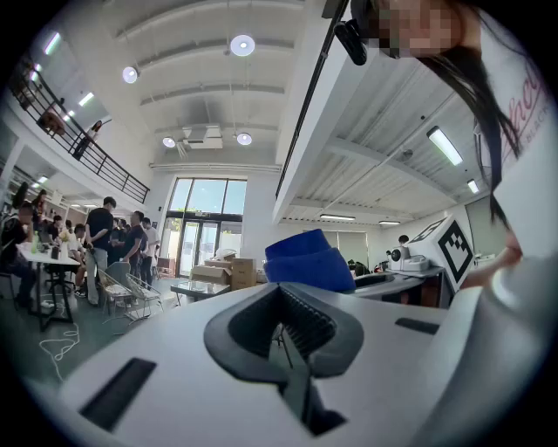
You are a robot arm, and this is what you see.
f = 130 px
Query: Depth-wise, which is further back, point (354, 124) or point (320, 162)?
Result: Point (320, 162) is the more distant one.
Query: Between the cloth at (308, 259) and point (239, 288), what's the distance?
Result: That's roughly 3.55 metres.
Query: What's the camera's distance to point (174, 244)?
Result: About 4.63 metres from the camera.
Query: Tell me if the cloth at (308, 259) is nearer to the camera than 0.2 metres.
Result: yes
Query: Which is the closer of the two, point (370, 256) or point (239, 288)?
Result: Point (239, 288).
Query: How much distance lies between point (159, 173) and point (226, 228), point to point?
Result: I'd say 4.57 metres.
